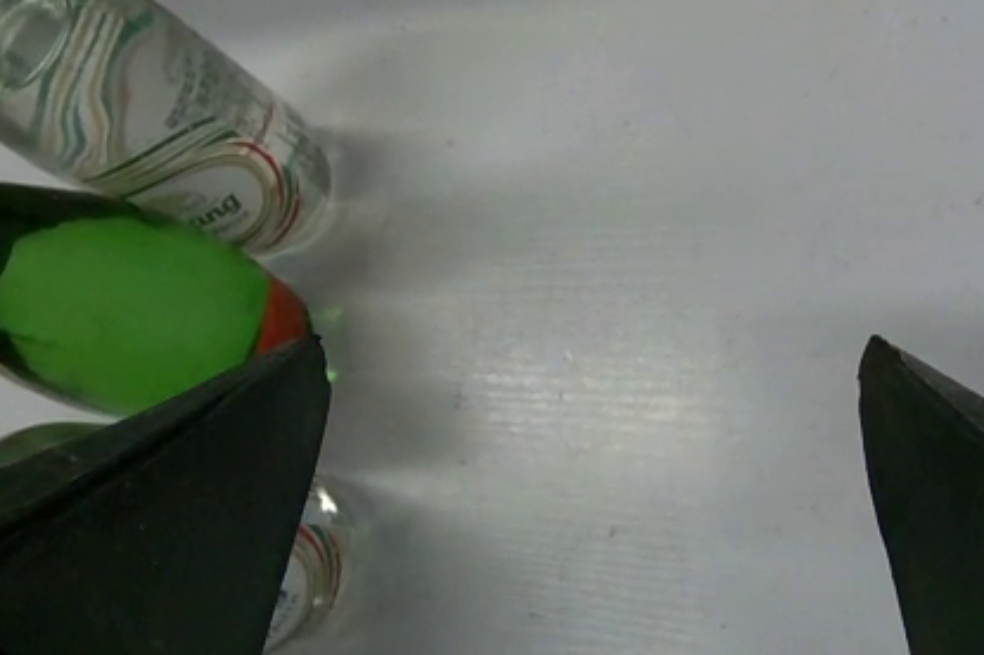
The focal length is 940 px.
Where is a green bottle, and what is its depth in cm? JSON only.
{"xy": [98, 300], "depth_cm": 26.0}
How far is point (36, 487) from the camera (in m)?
0.087
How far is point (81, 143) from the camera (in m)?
0.273
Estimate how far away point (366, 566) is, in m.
0.327
